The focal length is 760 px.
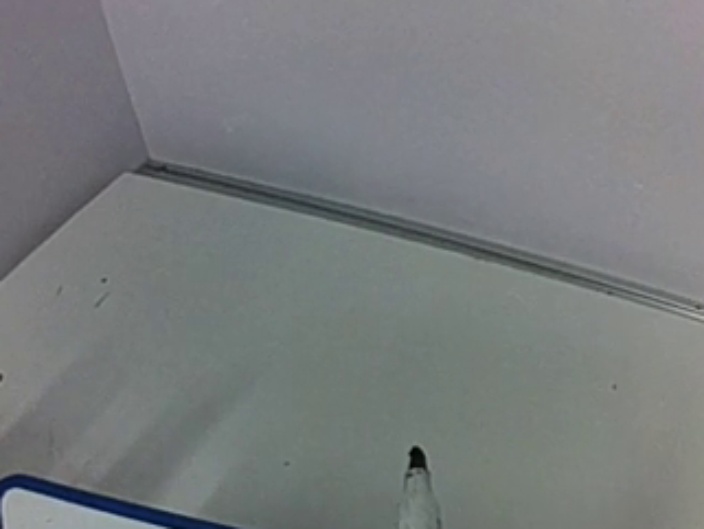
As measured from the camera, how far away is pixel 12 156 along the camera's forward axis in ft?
2.59

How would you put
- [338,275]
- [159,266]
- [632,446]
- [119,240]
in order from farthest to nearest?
[119,240] → [159,266] → [338,275] → [632,446]

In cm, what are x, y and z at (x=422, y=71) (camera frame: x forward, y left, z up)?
(64.9, -5.9, 17.0)

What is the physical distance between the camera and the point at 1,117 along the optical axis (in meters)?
0.77

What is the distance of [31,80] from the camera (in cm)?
78.4

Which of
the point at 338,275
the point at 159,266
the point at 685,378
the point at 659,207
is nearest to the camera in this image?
the point at 685,378

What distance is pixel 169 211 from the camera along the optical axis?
0.83 m

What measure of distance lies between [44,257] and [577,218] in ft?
1.86

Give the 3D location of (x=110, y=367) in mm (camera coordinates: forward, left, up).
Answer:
(653, 218, -89)

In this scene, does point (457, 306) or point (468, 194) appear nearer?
point (457, 306)

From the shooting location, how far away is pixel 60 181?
0.86 meters

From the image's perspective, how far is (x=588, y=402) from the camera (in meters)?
0.54

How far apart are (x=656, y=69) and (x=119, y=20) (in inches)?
23.49

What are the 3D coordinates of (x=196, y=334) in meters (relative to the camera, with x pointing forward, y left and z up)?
(0.669, 0.140, -0.061)

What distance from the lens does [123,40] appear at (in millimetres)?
846

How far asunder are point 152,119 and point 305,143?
241 millimetres

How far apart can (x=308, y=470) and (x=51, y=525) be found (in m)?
0.25

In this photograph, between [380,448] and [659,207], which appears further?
[659,207]

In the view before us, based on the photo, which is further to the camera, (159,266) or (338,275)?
(159,266)

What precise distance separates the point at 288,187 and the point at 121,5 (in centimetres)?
28.9

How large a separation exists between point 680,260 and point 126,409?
494 mm

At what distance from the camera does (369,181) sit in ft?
2.53

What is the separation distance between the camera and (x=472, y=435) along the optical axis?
539 millimetres
